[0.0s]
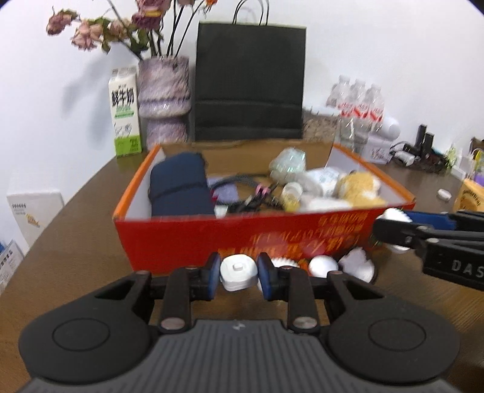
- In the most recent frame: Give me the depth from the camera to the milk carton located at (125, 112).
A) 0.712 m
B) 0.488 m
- B
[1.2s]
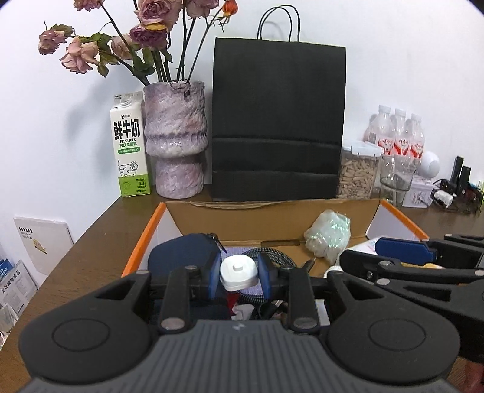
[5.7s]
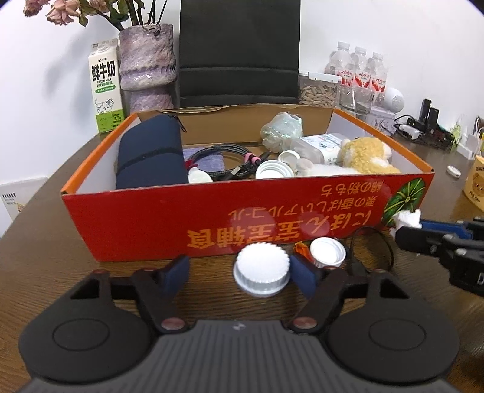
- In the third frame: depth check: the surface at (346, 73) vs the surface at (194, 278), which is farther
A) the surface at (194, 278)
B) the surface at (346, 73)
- B
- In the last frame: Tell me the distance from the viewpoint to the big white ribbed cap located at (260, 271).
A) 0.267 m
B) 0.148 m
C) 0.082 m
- B
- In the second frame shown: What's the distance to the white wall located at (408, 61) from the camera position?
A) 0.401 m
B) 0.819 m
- A
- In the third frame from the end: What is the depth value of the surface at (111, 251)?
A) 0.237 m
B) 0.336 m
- A
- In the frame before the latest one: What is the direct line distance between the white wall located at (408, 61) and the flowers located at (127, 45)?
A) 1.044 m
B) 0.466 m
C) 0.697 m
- C
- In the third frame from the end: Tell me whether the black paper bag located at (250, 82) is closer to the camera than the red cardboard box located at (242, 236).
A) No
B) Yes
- A
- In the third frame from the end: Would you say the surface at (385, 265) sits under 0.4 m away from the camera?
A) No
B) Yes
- B
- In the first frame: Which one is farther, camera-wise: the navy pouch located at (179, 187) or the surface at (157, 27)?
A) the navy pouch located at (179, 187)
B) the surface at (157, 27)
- B
